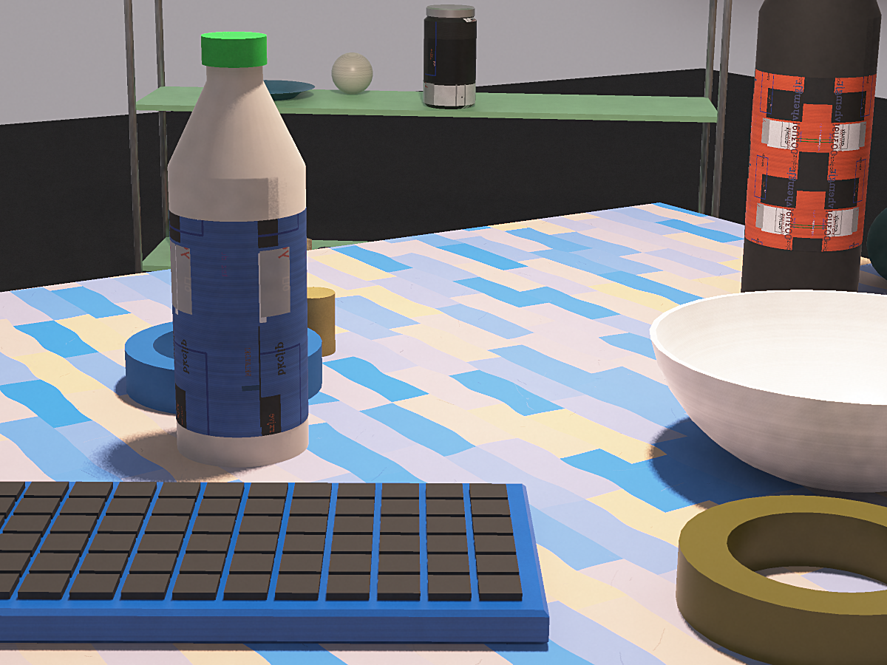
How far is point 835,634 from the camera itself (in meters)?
0.59

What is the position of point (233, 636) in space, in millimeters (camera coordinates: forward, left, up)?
(607, 77, -112)

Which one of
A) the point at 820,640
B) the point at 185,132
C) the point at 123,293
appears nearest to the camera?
the point at 820,640

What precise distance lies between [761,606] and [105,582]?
24.3 centimetres

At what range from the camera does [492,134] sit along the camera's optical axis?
17.850ft

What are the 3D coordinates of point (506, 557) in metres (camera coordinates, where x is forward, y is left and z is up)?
(0.645, -0.025, -0.088)

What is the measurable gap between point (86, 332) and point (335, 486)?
327mm

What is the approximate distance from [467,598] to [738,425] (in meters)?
0.18

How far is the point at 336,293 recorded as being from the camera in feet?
3.58

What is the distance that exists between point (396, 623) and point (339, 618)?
0.02m

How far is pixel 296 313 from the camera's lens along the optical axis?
2.556ft

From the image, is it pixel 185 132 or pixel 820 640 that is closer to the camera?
pixel 820 640

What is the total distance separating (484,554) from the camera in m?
0.65

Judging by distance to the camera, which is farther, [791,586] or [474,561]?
[474,561]

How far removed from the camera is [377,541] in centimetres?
66.6

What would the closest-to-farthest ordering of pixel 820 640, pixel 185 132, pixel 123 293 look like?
1. pixel 820 640
2. pixel 185 132
3. pixel 123 293

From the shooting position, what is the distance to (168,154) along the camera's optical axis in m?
5.01

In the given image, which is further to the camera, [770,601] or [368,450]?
[368,450]

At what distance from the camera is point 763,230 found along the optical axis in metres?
1.06

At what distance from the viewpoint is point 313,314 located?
94.5 cm

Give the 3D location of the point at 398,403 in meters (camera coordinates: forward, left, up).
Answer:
(0.876, 0.024, -0.037)

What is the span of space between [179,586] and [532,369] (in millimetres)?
361

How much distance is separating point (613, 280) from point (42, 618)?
0.61 metres
